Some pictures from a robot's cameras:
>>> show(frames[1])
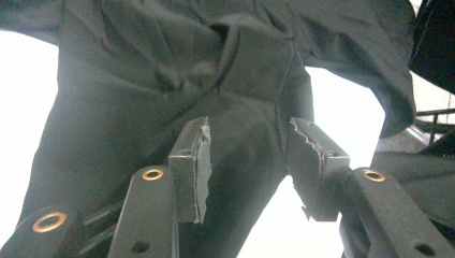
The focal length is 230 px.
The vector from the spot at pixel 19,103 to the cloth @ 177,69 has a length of 9.2cm.
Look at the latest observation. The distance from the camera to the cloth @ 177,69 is 16.0cm.
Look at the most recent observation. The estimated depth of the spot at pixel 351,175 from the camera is 7.1cm.
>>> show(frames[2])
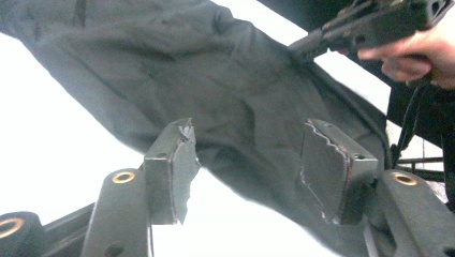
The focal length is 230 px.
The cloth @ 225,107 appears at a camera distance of 21.7cm.
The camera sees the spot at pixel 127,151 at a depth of 16.8cm.
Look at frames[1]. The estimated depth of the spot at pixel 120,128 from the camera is 12.9cm.
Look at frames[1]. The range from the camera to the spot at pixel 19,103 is 13.1cm.
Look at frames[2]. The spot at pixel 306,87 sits 27.1cm from the camera.
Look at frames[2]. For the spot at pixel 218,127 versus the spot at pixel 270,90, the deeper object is the spot at pixel 270,90.
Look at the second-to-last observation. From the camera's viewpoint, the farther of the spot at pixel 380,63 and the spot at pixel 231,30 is the spot at pixel 380,63.
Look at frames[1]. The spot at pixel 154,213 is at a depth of 5.8cm.
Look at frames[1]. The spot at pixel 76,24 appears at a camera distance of 14.4cm.
